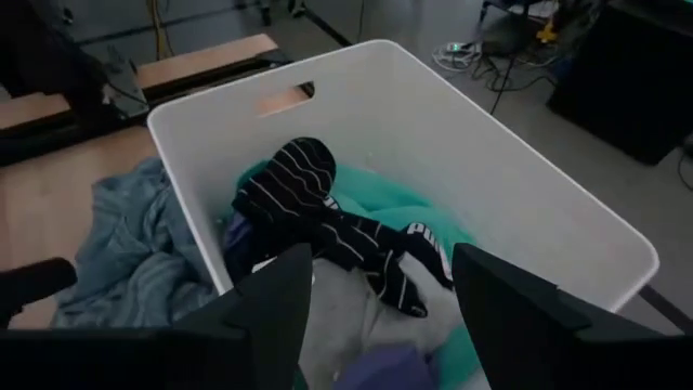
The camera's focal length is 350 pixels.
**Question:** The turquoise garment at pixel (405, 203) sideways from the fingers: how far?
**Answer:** right: 0.063 meters

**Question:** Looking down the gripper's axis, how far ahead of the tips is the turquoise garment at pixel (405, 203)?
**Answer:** approximately 0.345 meters

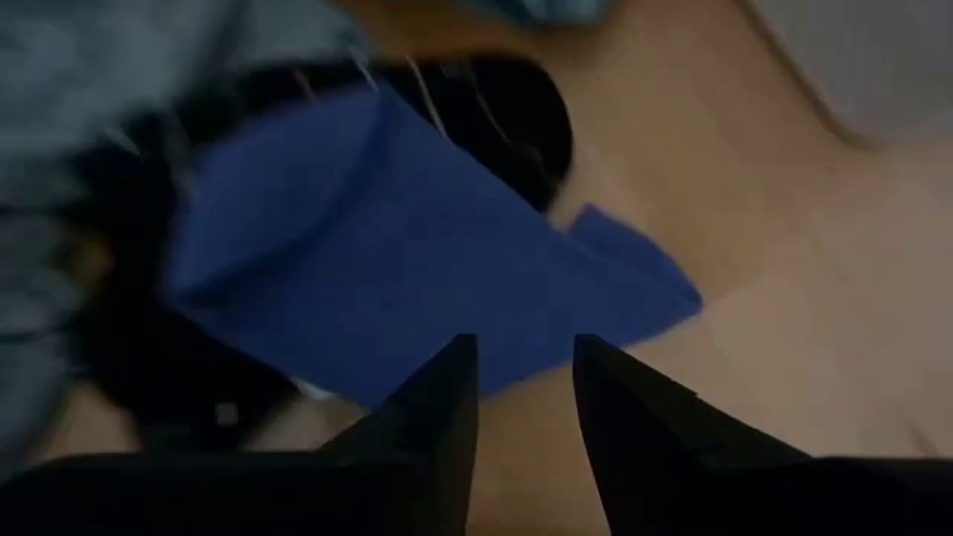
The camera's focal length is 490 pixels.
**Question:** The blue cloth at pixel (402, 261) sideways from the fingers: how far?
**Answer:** left: 0.036 meters

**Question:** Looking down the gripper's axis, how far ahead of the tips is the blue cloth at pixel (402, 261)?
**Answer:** approximately 0.050 meters

